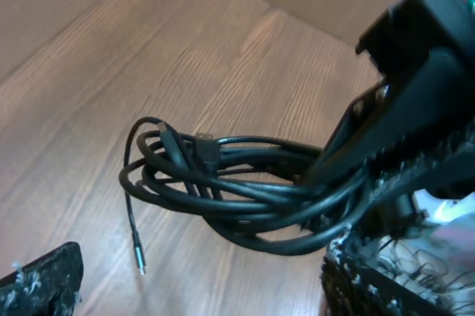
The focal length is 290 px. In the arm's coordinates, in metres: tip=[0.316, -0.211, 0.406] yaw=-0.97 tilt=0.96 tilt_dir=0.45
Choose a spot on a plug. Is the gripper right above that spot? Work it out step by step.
Plug: at (140, 260)
Going straight down, the gripper lands at: (153, 297)
Gap right in the picture: about -0.026 m
Gap up in the picture: about 0.057 m
Picture right, in the arm's axes = (cos(yaw), sin(yaw)) = (cos(-0.97), sin(-0.97)) = (0.565, -0.825)
Picture up, in the arm's axes = (-sin(yaw), cos(yaw)) = (0.825, 0.565)
Move = gap right * picture right + gap up * picture up = -0.026 * (0.565, -0.825) + 0.057 * (0.825, 0.565) = (0.032, 0.054) m
Target = tip + move = (0.316, -0.211) + (0.032, 0.054) = (0.348, -0.157) m
Length of the move = sqrt(0.032^2 + 0.054^2) = 0.063 m
Lined up (within 0.02 m)? 0.063 >= 0.02, so no
